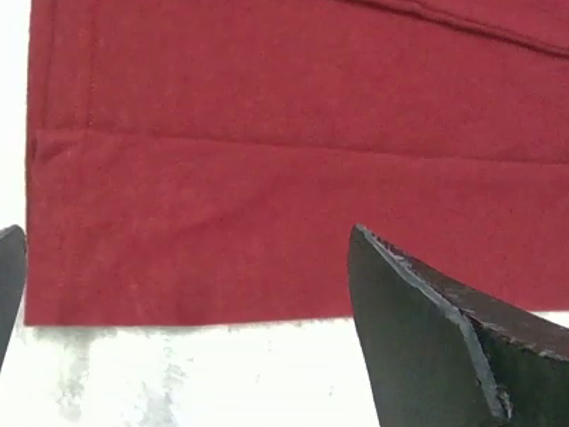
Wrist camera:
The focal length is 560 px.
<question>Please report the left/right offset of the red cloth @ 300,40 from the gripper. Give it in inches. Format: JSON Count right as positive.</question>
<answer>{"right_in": 2.0}</answer>
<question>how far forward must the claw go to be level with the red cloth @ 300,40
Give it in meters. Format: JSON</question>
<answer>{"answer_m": 0.136}</answer>
